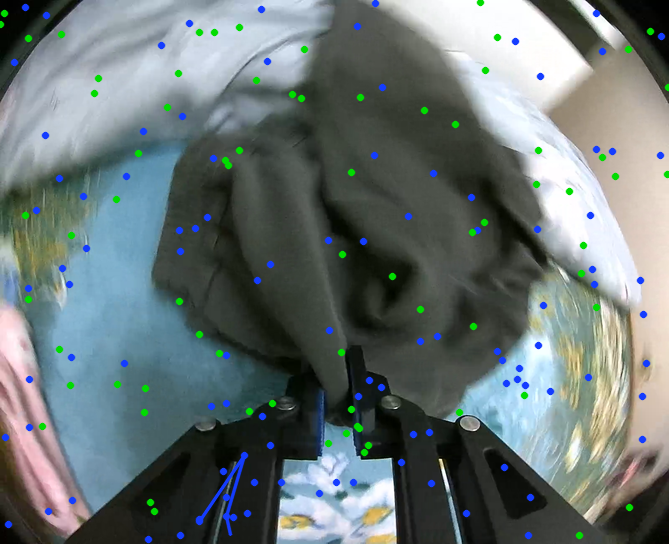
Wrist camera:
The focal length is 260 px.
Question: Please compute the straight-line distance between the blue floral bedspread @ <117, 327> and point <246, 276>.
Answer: approx. 4.5 in

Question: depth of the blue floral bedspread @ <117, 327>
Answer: approx. 5.4 in

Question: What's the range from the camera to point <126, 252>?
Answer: approx. 6.1 in

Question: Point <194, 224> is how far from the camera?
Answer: approx. 5.7 in

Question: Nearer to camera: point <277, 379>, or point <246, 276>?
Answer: point <246, 276>

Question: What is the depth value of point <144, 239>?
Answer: approx. 6.4 in

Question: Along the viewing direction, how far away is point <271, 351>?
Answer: approx. 5.5 in

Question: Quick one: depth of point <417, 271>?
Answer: approx. 5.6 in

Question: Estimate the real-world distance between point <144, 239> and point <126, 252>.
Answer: approx. 0.7 in

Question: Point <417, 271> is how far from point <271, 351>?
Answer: approx. 3.7 in

